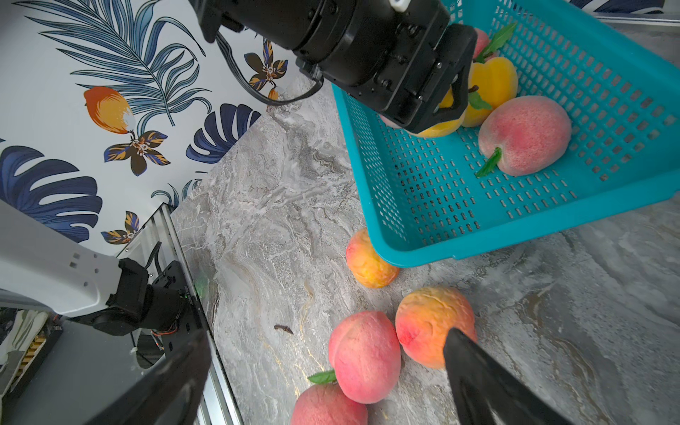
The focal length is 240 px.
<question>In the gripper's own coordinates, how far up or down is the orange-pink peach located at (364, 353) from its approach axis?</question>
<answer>Down by 119mm.</answer>
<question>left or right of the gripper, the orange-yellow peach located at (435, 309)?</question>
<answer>Right.</answer>
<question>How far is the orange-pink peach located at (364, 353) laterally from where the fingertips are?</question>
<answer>Right by 31mm.</answer>
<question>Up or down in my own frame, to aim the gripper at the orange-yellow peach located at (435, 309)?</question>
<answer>Down.</answer>
